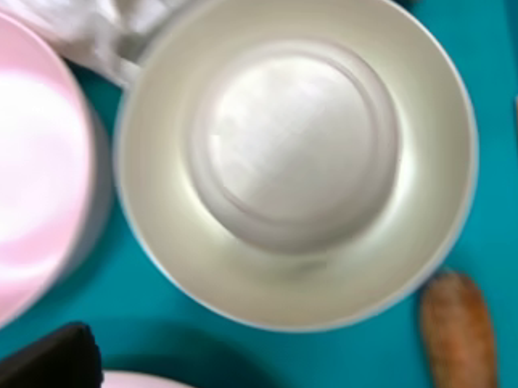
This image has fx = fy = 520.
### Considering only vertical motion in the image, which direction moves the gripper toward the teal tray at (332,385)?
Down.

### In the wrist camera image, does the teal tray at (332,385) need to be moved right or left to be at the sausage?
Right.

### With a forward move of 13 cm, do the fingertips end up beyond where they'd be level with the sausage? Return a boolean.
True

